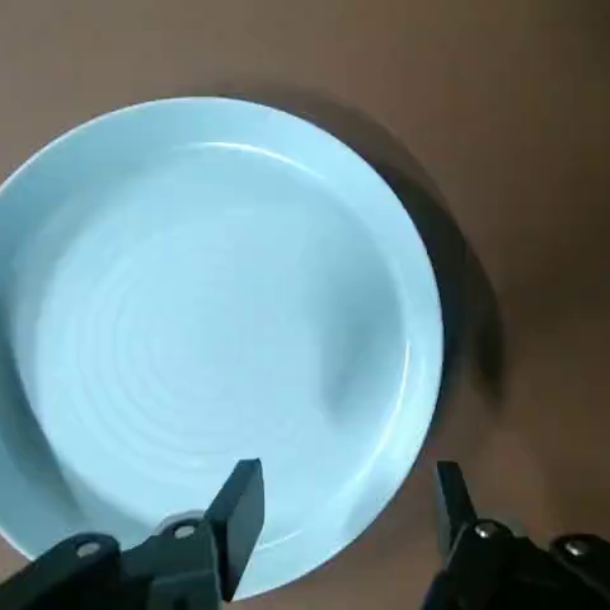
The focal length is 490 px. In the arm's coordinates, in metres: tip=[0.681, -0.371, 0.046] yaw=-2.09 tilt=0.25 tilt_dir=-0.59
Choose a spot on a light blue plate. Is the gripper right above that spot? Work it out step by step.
Light blue plate: pixel (198, 332)
Where the gripper would land: (354, 461)
Gap right in the image ≈ -0.062 m
Gap up in the image ≈ 0.050 m
Image right, in the arm's axes = (cos(yaw), sin(yaw)) = (cos(-2.09), sin(-2.09)) = (-0.496, -0.868)
Image up, in the arm's axes = (-sin(yaw), cos(yaw)) = (0.868, -0.496)
Move = gap right × image right + gap up × image up = -0.062 × (-0.496, -0.868) + 0.050 × (0.868, -0.496) = (0.074, 0.029) m
Target = tip + move = (0.681, -0.371) + (0.074, 0.029) = (0.755, -0.342) m
Distance to move = √(0.074² + 0.029²) = 0.079 m
Lined up (within 0.02 m)? 0.079 ≥ 0.02, so no
